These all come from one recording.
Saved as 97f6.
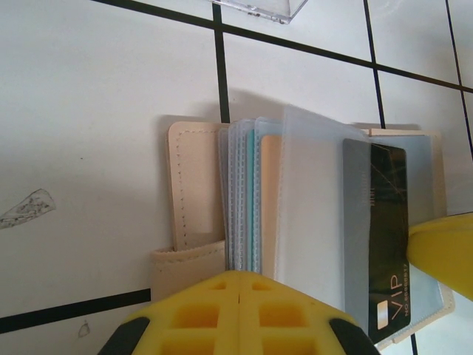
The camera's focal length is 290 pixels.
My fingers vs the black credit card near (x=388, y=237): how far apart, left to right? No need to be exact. Best guess: 7 cm to the right.
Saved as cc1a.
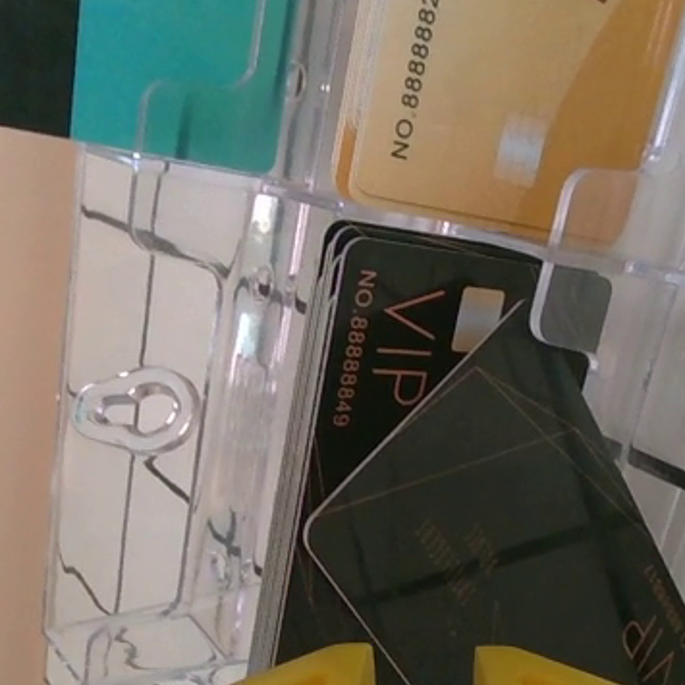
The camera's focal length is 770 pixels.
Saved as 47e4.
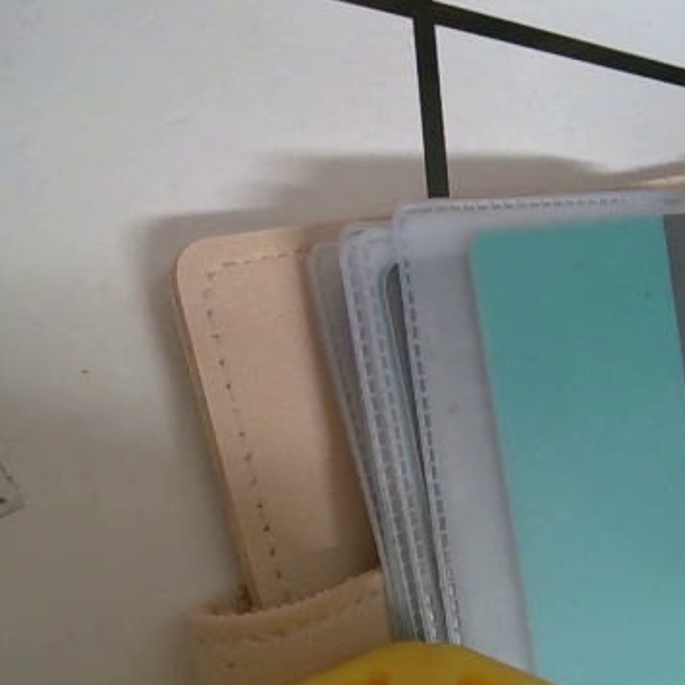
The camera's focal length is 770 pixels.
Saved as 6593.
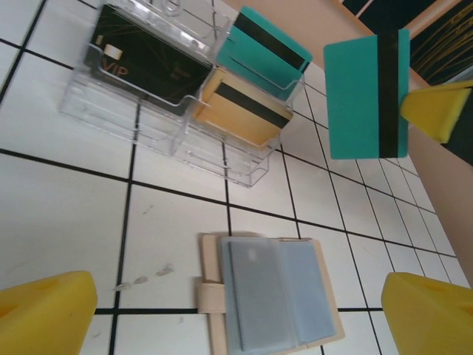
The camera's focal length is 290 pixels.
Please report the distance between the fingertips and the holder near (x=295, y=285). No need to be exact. 22 cm away.
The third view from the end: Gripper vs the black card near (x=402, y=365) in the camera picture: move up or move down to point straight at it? The gripper should go up.
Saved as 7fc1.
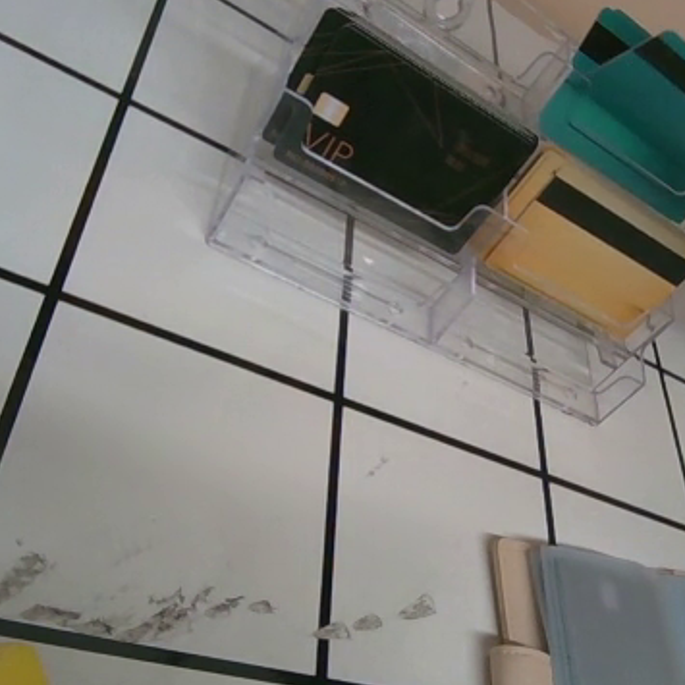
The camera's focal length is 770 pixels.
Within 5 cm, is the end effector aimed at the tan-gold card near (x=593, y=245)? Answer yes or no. No.
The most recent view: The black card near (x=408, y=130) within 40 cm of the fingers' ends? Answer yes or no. Yes.
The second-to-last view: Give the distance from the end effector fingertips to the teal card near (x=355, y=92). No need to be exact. Approximately 17 cm.
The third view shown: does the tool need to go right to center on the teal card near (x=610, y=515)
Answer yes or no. Yes.
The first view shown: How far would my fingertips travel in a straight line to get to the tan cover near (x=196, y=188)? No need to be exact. It measures 4 cm.
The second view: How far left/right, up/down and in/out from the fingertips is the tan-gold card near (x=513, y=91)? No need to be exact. Roughly 1 cm to the right, 6 cm up and 6 cm forward.
